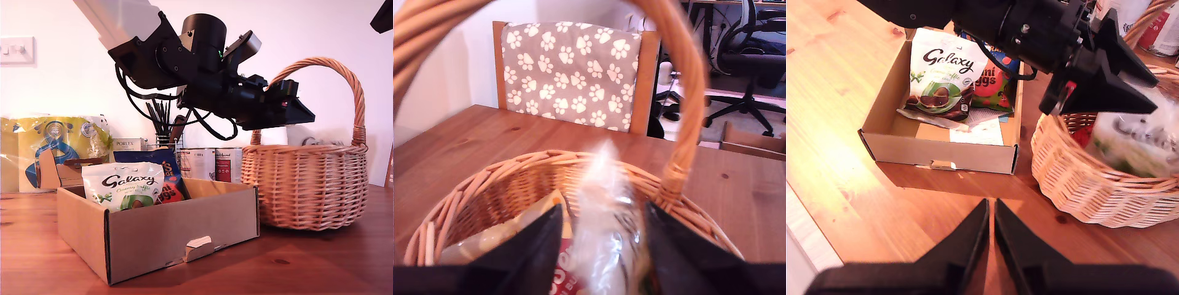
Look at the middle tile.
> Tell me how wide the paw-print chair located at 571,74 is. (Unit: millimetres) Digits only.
176
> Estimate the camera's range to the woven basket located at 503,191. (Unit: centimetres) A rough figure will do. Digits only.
24
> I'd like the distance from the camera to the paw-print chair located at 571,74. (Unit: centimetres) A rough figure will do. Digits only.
52
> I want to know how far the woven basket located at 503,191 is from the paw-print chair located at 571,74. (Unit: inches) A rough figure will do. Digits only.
13
